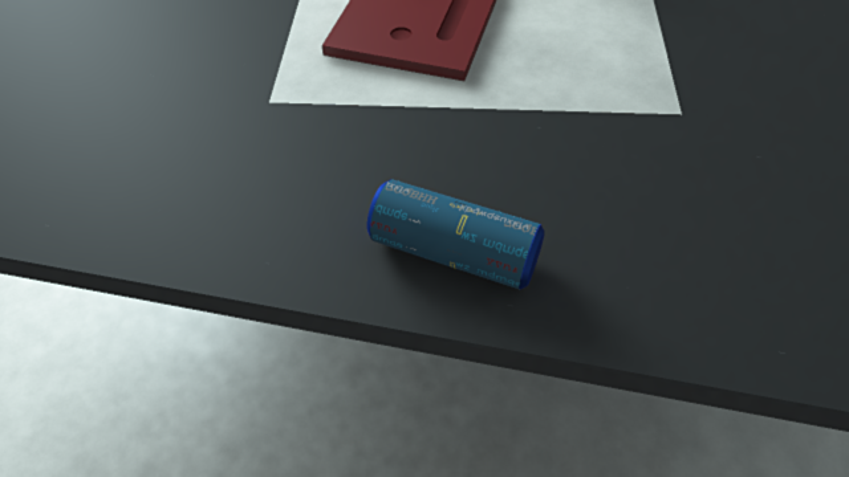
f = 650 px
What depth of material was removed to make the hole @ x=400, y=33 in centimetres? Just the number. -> 0.4
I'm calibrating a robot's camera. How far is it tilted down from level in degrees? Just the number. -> 54
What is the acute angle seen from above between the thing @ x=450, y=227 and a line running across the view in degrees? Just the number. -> 22
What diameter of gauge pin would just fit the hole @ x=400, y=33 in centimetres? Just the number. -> 2.3
